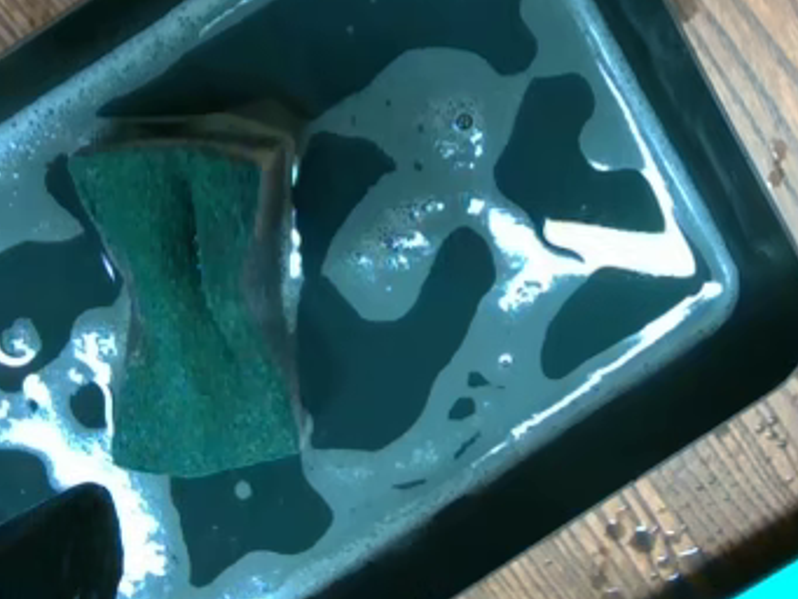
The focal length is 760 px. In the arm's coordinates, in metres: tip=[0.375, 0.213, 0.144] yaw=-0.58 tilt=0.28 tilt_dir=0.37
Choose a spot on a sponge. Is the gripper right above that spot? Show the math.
Sponge: at (176, 204)
Going straight down, the gripper lands at: (409, 261)
Offset right in the picture ≈ -0.059 m
Offset up in the picture ≈ 0.023 m
Picture right, in the arm's axes = (cos(yaw), sin(yaw)) = (cos(-0.58), sin(-0.58)) = (0.836, -0.548)
Picture up, in the arm's axes = (-sin(yaw), cos(yaw)) = (0.548, 0.836)
Move = offset right × picture right + offset up × picture up = -0.059 × (0.836, -0.548) + 0.023 × (0.548, 0.836) = (-0.037, 0.052) m
Target = tip + move = (0.375, 0.213) + (-0.037, 0.052) = (0.338, 0.265) m
Length of the move = √((-0.037)² + 0.052²) = 0.064 m
Lined up (within 0.02 m)? 0.064 ≥ 0.02, so no
